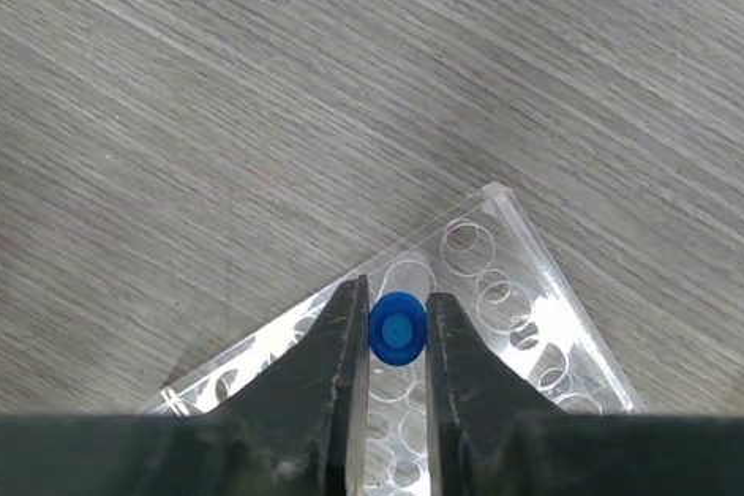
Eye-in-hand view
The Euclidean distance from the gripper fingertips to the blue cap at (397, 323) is 2.0 cm.
